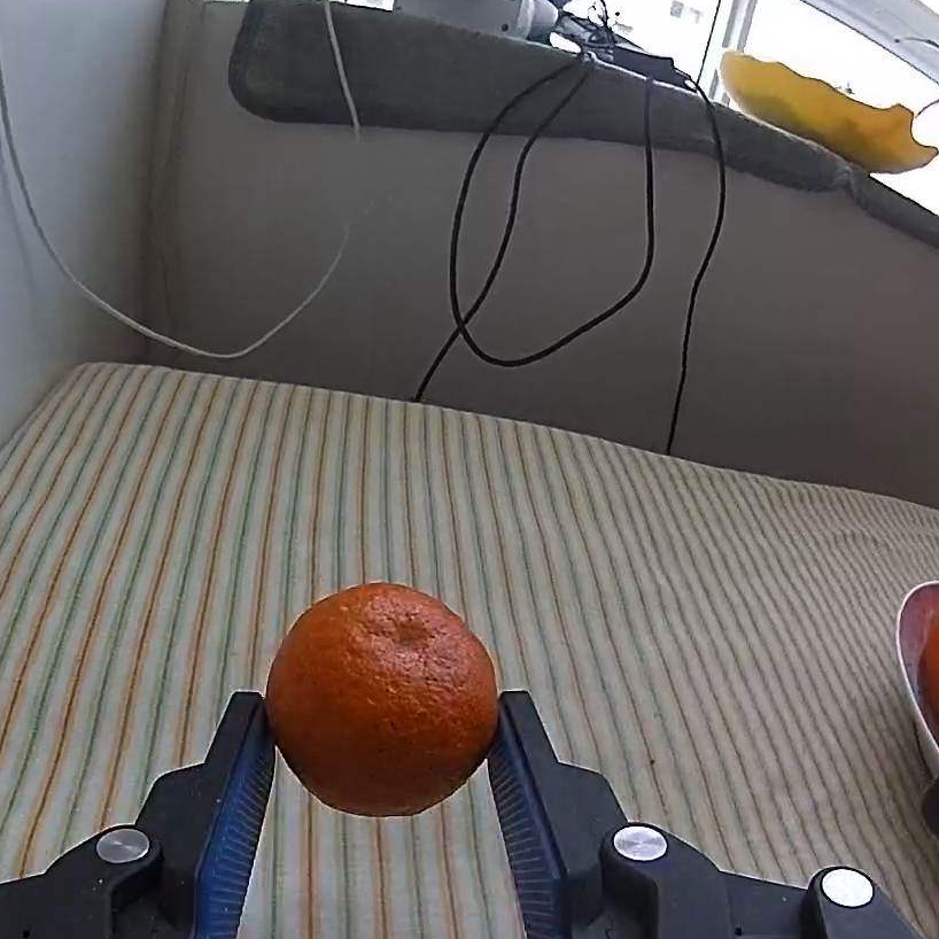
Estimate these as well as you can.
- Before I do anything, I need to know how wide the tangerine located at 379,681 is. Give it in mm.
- roughly 36 millimetres
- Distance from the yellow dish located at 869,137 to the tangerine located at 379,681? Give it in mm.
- roughly 544 millimetres
